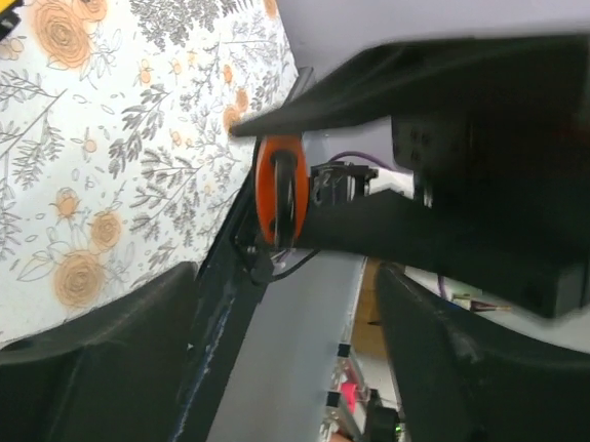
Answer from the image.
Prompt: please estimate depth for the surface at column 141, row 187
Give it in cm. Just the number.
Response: 34.0

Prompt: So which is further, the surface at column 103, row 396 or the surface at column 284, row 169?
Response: surface at column 284, row 169

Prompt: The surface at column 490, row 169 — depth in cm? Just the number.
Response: 15.0

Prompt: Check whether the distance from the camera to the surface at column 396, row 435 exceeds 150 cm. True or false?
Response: false

